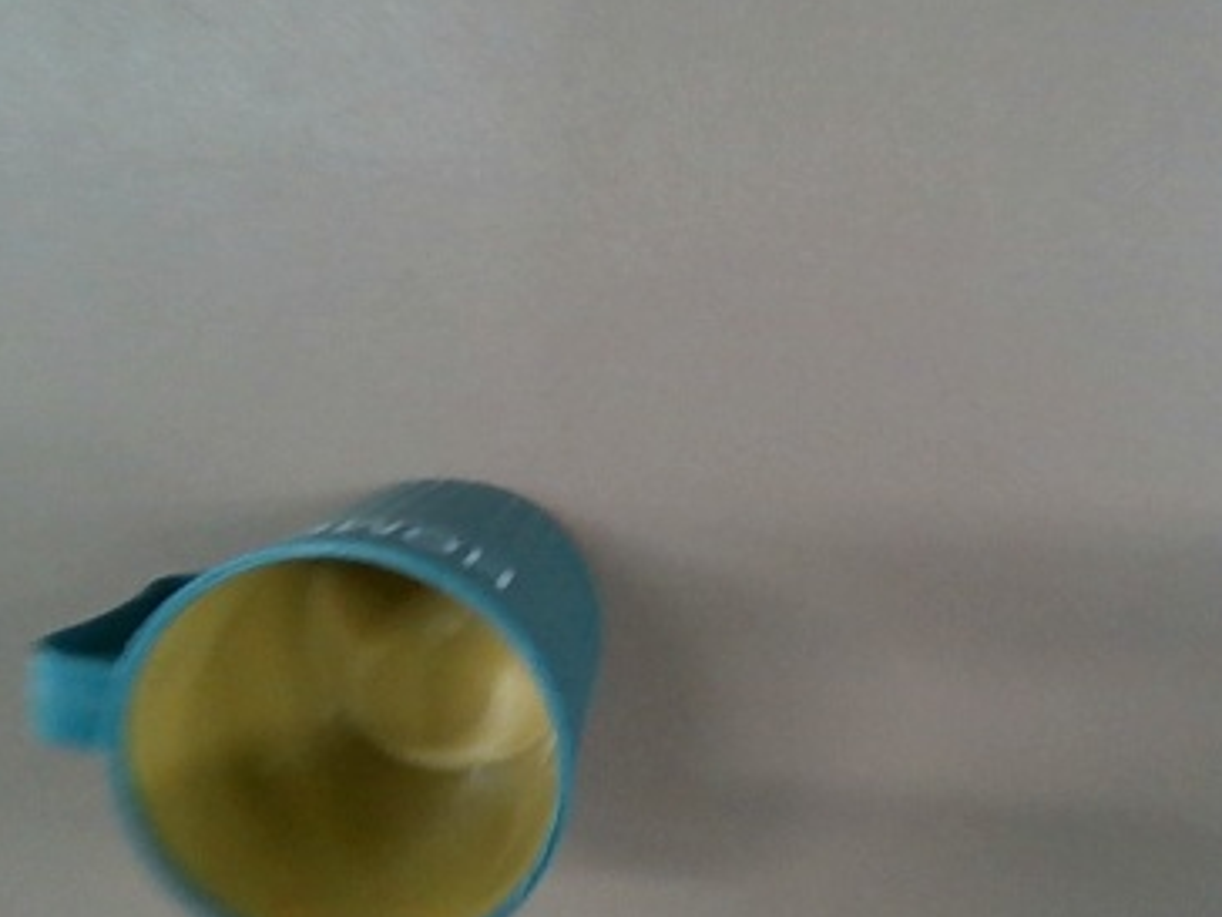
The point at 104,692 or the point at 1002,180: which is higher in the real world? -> point at 104,692
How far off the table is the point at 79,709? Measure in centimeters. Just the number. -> 7.4
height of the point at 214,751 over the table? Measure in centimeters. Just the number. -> 5.6
